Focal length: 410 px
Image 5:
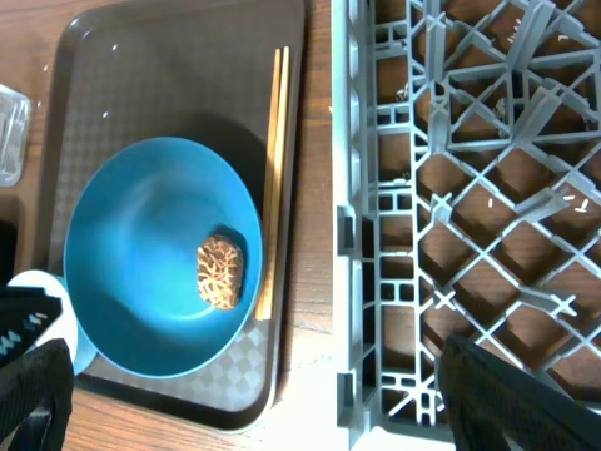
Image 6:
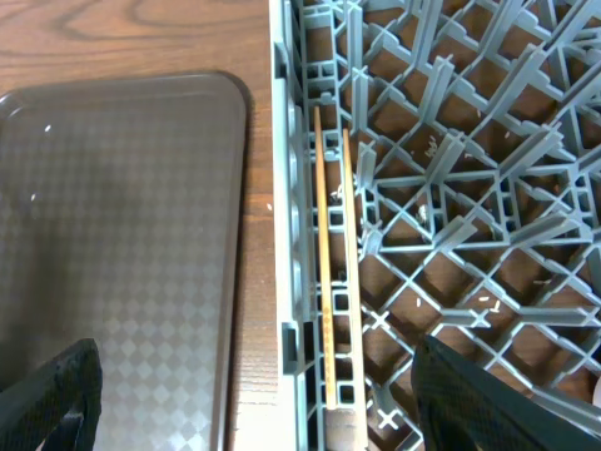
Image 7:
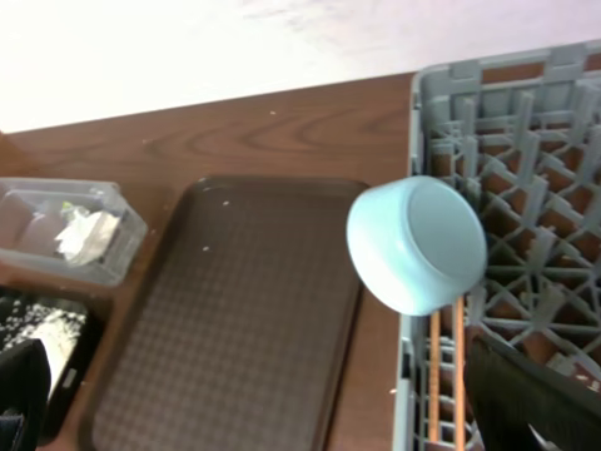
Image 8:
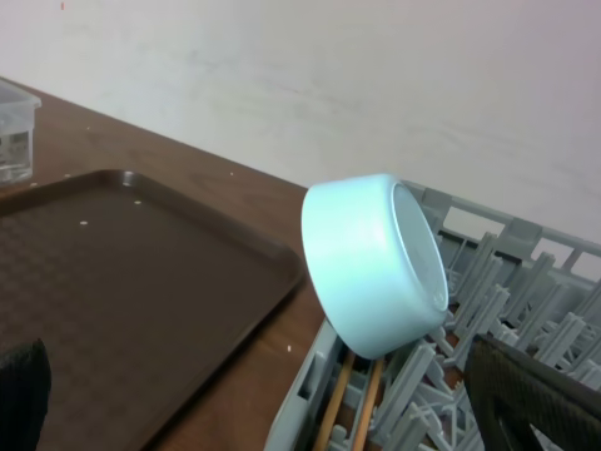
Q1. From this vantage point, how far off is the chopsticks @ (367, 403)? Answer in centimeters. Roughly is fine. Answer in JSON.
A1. {"value_cm": 29}

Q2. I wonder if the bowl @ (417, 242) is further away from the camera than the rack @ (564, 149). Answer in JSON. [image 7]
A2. {"value": false}

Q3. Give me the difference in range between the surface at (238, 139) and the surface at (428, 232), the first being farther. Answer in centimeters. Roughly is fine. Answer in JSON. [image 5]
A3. {"value_cm": 6}

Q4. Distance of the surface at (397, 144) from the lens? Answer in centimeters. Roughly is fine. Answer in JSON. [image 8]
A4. {"value_cm": 59}

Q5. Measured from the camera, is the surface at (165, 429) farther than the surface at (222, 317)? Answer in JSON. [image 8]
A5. {"value": false}

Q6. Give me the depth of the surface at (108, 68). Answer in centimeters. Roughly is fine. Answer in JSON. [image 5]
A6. {"value_cm": 43}

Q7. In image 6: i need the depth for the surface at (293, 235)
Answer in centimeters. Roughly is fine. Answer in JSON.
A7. {"value_cm": 26}

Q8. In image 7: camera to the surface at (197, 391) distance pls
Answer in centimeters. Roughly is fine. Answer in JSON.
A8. {"value_cm": 46}

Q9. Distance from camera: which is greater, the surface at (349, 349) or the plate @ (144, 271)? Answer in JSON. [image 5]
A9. {"value": "plate @ (144, 271)"}

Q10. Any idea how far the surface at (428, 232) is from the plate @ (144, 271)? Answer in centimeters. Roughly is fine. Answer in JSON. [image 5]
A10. {"value_cm": 26}

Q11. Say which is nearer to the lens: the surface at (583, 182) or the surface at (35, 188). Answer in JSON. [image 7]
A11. {"value": "surface at (583, 182)"}

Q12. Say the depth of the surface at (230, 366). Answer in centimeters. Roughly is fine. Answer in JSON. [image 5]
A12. {"value_cm": 35}

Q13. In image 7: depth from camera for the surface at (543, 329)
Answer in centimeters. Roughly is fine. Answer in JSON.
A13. {"value_cm": 39}

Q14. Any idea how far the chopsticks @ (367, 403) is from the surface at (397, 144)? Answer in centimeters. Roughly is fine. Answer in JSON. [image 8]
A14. {"value_cm": 39}

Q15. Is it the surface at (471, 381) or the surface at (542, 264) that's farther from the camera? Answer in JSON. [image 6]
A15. {"value": "surface at (542, 264)"}

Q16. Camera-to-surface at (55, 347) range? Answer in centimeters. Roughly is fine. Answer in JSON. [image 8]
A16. {"value_cm": 28}

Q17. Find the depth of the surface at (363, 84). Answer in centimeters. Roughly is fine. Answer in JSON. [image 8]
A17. {"value_cm": 57}

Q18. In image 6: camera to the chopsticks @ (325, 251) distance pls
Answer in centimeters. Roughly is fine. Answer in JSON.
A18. {"value_cm": 32}

